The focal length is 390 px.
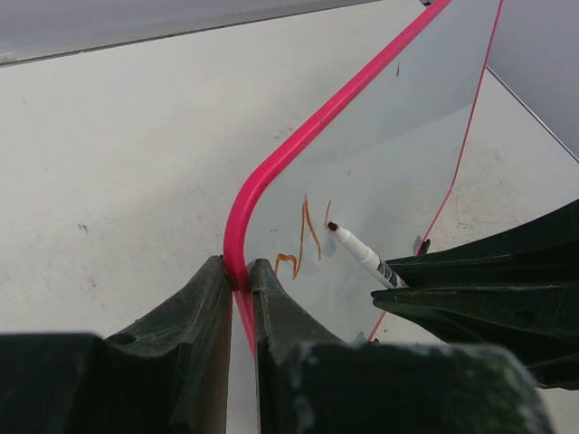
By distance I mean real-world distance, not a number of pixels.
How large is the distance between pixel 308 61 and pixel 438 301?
1.645 ft

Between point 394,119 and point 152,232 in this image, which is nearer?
point 394,119

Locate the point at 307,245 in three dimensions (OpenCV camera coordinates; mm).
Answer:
(8, 13, 180)

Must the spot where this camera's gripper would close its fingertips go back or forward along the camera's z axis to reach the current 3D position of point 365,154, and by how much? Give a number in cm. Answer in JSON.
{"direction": "forward", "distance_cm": 5.7}

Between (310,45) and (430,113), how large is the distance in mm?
413

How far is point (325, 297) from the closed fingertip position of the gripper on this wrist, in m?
0.089

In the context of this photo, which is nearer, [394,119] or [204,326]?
[204,326]

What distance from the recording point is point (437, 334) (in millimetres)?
234

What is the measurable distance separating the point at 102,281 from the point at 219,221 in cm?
13.7

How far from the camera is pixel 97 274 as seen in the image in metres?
0.355

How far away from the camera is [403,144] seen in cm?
26.0

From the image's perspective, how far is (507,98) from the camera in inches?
30.87

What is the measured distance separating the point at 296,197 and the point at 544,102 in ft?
2.862

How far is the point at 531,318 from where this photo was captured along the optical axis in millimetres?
181

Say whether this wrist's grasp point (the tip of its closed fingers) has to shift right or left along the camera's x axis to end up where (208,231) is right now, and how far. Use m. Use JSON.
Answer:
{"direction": "left", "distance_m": 0.069}

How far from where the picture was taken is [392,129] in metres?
0.229

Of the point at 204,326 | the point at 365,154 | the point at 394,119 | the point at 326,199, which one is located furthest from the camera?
the point at 394,119

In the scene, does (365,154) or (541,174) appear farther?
(541,174)

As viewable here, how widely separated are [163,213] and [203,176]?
6.8cm

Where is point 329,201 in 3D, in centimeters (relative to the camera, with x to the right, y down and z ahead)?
(1.8, -0.7, 18.6)

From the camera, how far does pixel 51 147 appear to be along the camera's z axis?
39.6cm

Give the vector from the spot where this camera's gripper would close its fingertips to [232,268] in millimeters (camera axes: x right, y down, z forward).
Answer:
(-1, -2, -18)

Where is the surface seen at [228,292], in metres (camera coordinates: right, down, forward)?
(-0.021, 0.026, 0.132)

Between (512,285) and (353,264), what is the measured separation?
84 millimetres

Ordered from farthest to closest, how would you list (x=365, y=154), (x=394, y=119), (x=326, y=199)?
1. (x=394, y=119)
2. (x=365, y=154)
3. (x=326, y=199)

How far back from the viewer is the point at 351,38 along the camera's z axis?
69.3cm

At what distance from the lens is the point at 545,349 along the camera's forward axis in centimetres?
19.4
